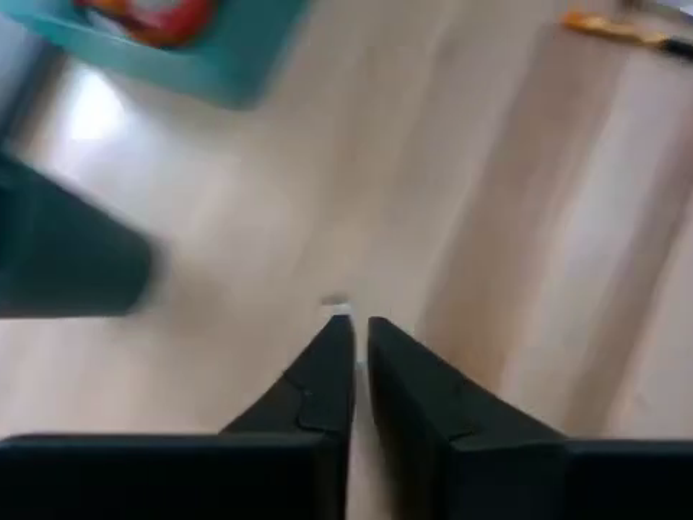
The spot at pixel (321, 356) is at a depth of 8.3 cm.
The z-distance from the camera to the spot at pixel (152, 415) is 25.6 cm.
A straight line from the spot at pixel (129, 201) to the spot at pixel (438, 367) would be 27.0 cm long.
The spot at pixel (299, 142) sits deeper in the scene than the spot at pixel (438, 367), by 18.7 cm.
The depth of the spot at pixel (185, 461) is 3.4 cm.
